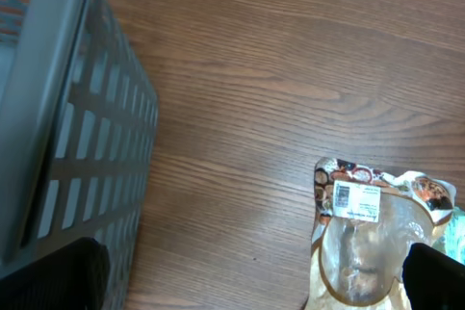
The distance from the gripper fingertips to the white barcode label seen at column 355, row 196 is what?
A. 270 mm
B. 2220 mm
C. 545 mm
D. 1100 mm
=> A. 270 mm
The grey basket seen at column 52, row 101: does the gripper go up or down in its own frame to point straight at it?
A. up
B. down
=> A. up
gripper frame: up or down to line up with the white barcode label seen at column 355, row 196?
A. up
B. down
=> B. down
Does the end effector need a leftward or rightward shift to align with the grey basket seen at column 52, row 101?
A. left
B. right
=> A. left
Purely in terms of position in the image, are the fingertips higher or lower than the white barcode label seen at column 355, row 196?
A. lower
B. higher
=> A. lower
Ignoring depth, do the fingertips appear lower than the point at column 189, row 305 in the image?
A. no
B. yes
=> A. no
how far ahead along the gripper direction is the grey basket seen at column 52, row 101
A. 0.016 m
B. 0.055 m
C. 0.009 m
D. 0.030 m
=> D. 0.030 m
